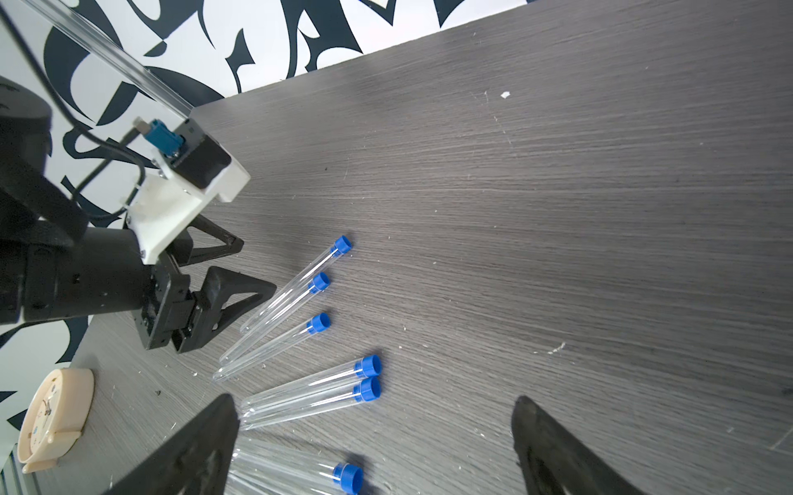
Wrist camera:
Q1. Gripper pointing at the tube at (318, 324) with under 4.8 centimeters of offset from its axis? Answer yes or no.
A1. no

Q2. tcp to the blue fitted stopper at (348, 473) along the approach axis, how far
A2. It's 5.3 centimeters.

Q3. Using the camera on the wrist, should the hand be nudged up or down to point right at the blue fitted stopper at (348, 473)?
A3. Needs to go down.

Q4. How far forward, along the gripper's axis, is the tube at (318, 324) from the tips of the jaws?
A4. Roughly 14.9 centimeters.

